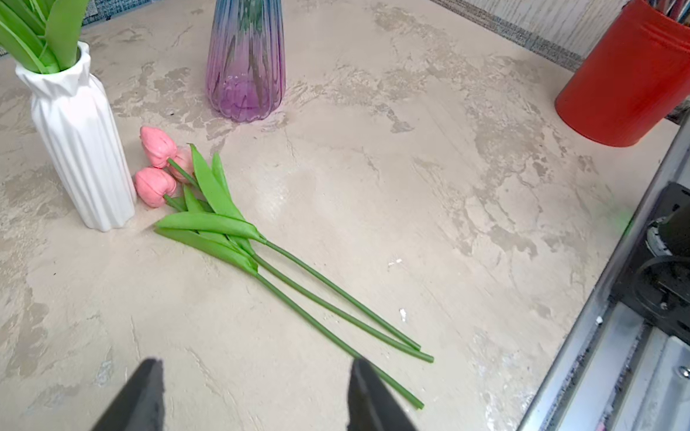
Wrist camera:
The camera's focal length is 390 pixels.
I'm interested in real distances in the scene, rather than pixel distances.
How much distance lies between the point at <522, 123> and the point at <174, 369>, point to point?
52.5 centimetres

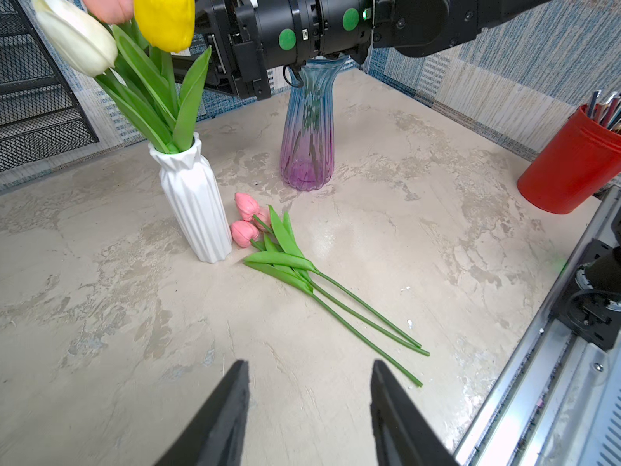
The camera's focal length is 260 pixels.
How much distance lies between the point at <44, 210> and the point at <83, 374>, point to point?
30.2 centimetres

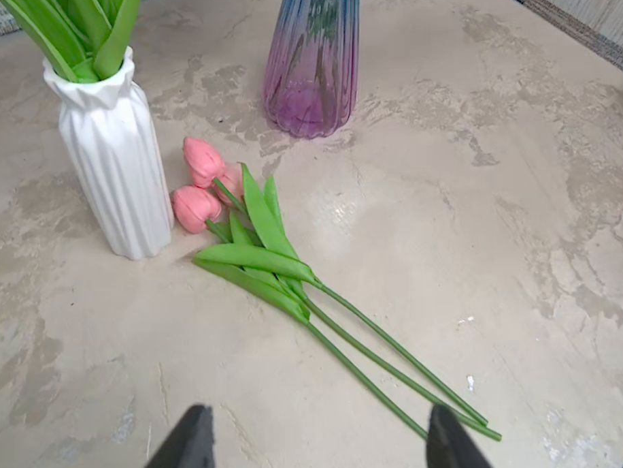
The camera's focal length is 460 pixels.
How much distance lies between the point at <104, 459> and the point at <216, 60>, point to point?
40.9 centimetres

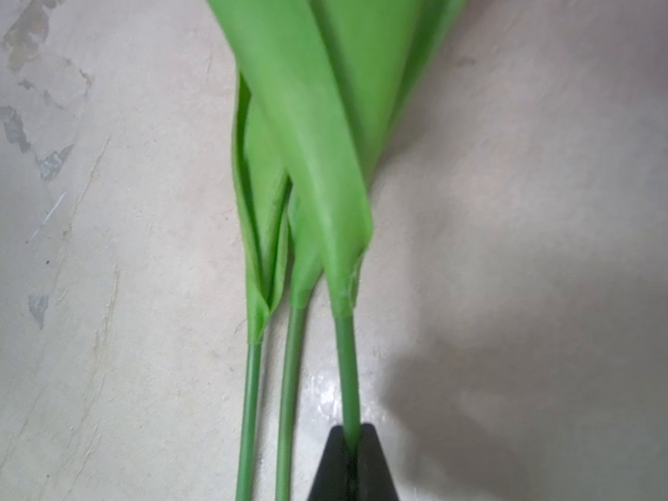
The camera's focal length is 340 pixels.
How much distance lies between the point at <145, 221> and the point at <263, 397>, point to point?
9.2 centimetres

